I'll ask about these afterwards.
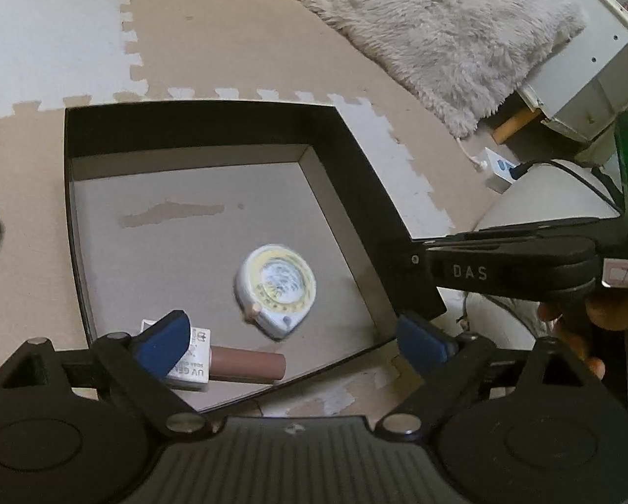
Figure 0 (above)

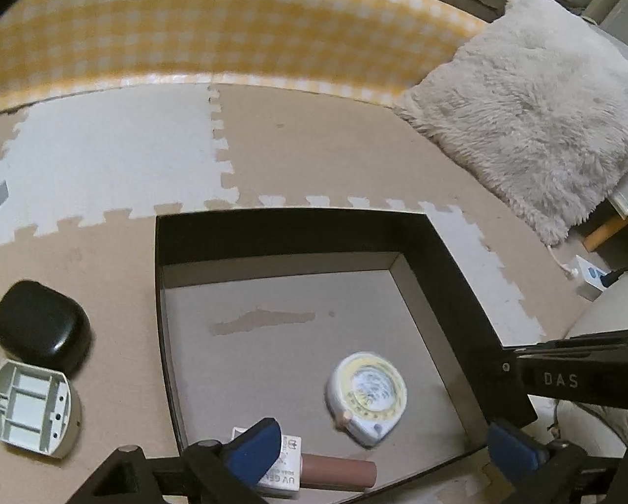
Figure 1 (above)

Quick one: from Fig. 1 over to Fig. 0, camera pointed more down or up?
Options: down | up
down
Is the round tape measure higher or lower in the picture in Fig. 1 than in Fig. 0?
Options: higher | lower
lower
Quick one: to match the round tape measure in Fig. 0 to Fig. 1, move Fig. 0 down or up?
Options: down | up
down
